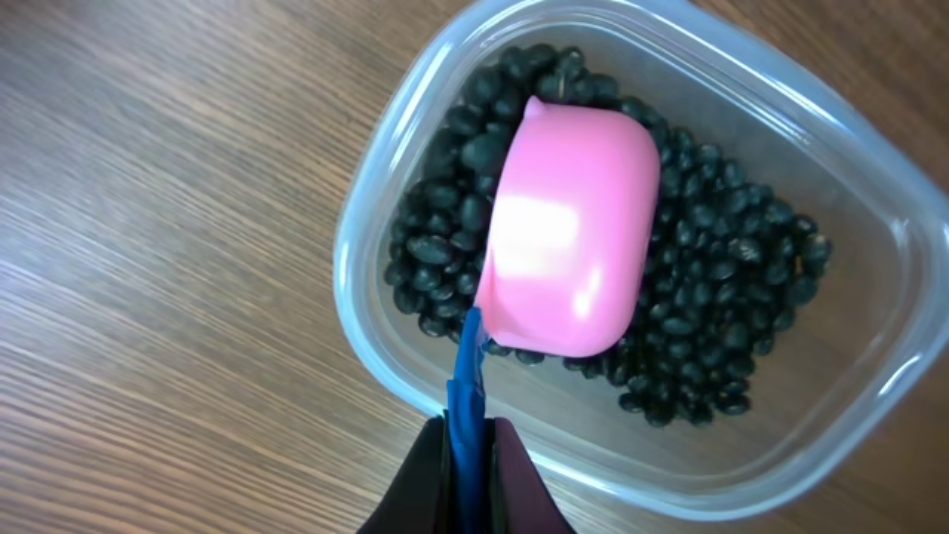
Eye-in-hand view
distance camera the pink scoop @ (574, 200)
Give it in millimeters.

128 millimeters

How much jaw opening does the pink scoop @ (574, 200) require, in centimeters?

4.6 centimeters

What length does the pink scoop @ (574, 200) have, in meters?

0.072 meters

